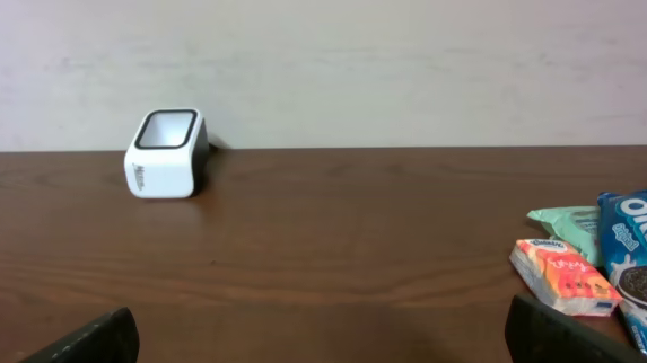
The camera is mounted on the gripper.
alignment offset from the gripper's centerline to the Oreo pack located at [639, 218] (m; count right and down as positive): (0.30, 0.08)
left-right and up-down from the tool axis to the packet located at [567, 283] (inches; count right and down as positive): (8, 4)
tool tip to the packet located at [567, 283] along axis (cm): 17
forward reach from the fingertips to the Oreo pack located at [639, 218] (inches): 9
